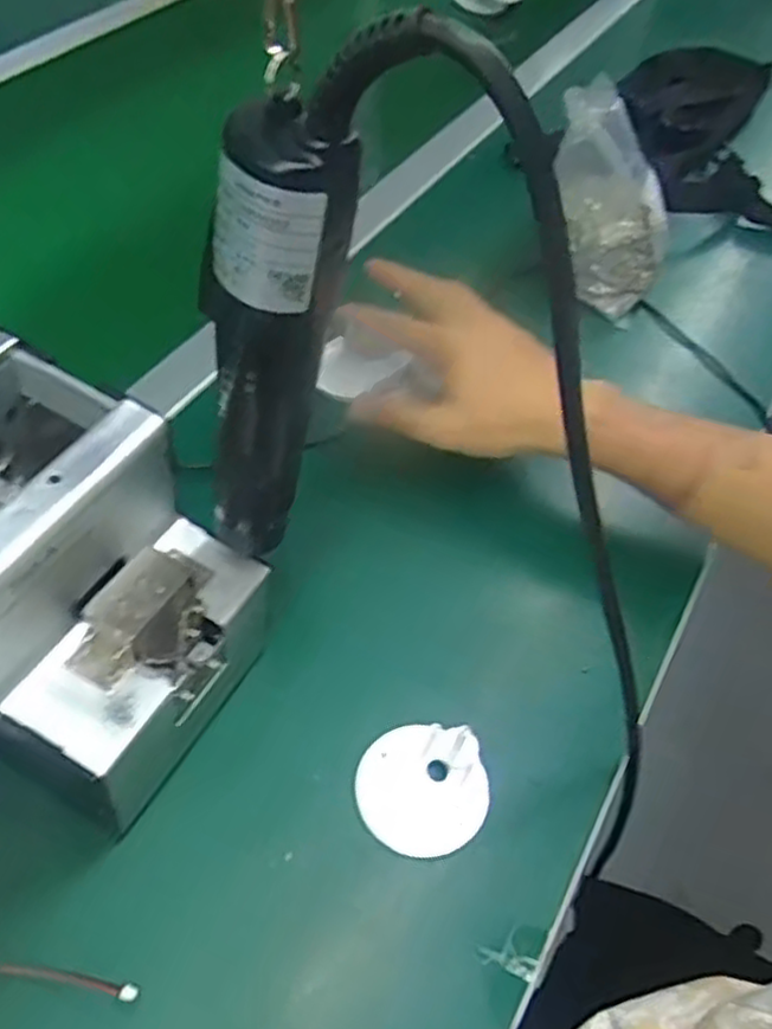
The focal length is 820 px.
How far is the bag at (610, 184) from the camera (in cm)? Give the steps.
Edges: (591, 81), (631, 310)
Real size ≈ 19.1 cm
Size in pixels = sqrt((631 - 591)^2 + (310 - 81)^2) = 232 px
Depth = focal length * real size / size in pixels = 820 * 19.1 / 232 = 67.5 cm
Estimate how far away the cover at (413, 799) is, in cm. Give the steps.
Edges: (353, 791), (489, 791)
Real size ≈ 6.8 cm
Size in pixels = 489 - 353 = 136 px
Depth = focal length * real size / size in pixels = 820 * 6.8 / 136 = 41.0 cm
